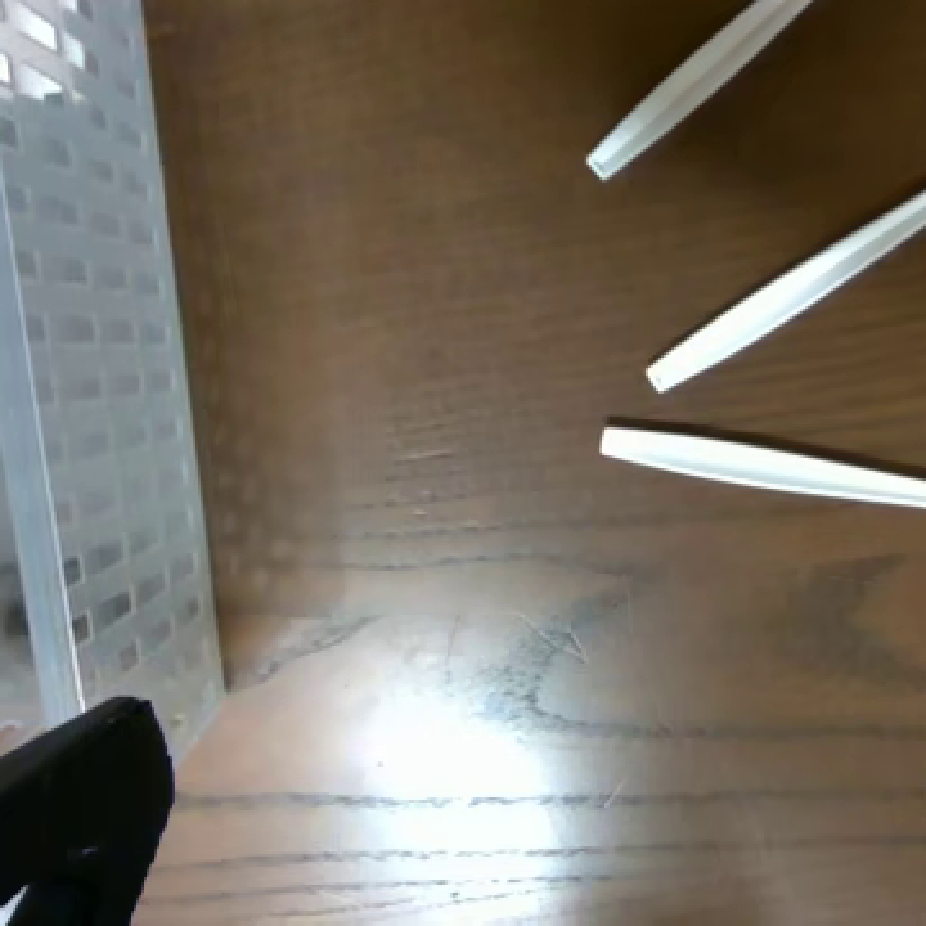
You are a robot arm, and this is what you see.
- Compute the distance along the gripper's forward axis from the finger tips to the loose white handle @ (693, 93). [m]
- Approx. 0.184 m
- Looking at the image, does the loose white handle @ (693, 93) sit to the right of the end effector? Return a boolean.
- True
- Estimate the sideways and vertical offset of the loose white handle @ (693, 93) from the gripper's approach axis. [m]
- Right 0.041 m, then up 0.067 m
